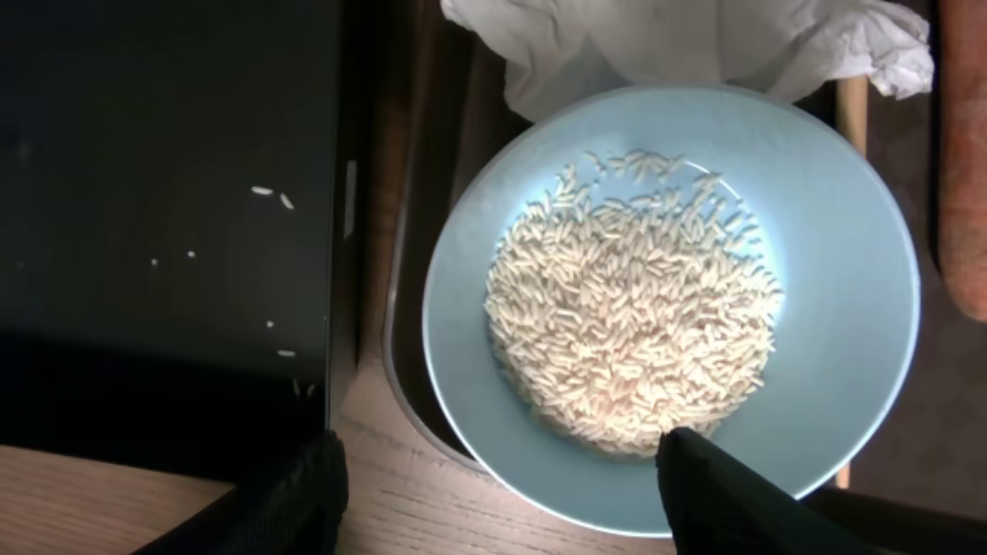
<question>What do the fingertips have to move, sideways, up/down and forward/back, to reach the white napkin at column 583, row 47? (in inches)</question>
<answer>Right by 0.9 in, up by 2.7 in, forward by 3.0 in.</answer>
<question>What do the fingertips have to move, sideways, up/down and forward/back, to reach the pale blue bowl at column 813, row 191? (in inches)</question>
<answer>Right by 3.2 in, up by 1.4 in, forward by 2.1 in.</answer>
